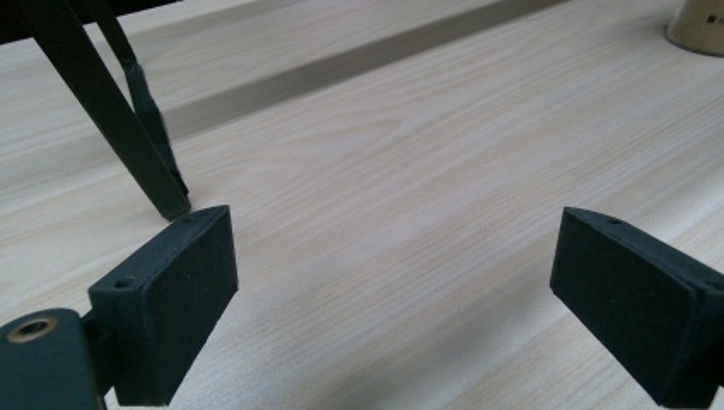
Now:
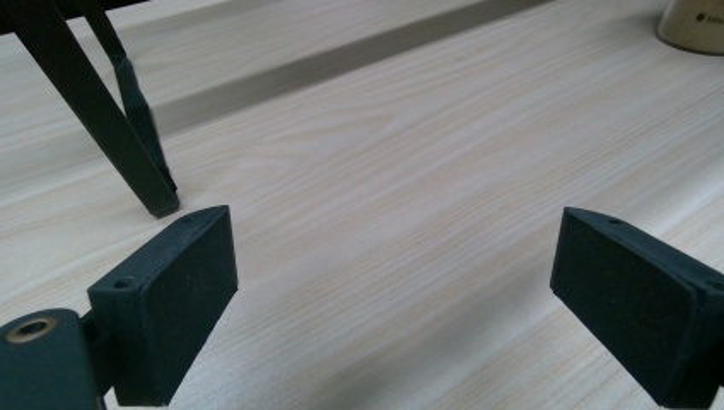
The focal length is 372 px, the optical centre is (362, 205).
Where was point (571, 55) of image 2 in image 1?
[579, 58]
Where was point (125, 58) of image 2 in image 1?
[136, 63]
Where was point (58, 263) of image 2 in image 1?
[72, 266]
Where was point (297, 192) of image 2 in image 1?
[308, 195]
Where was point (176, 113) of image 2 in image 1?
[187, 117]
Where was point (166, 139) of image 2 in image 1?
[177, 142]
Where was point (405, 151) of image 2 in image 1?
[414, 154]
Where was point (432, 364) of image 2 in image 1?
[445, 367]
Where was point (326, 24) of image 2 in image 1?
[334, 28]
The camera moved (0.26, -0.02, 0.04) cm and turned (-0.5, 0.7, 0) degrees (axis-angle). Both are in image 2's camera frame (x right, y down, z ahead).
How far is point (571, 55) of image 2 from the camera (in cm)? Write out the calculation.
Same point in image 1: (579, 58)
Lens distortion: small
Corrected for the turn = (579, 58) rotated by (0.5, -0.7, 0) degrees = (574, 55)
Disparity in x = 574 − 571 = 3 px, too small to triangulate
Depth ≈ 26.5 cm
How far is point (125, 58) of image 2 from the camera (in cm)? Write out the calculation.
Same point in image 1: (136, 63)
Lens distortion: small
Corrected for the turn = (136, 63) rotated by (0.5, -0.7, 0) degrees = (129, 58)
Disparity in x = 129 − 125 = 4 px, too small to triangulate
Depth ≈ 28.0 cm
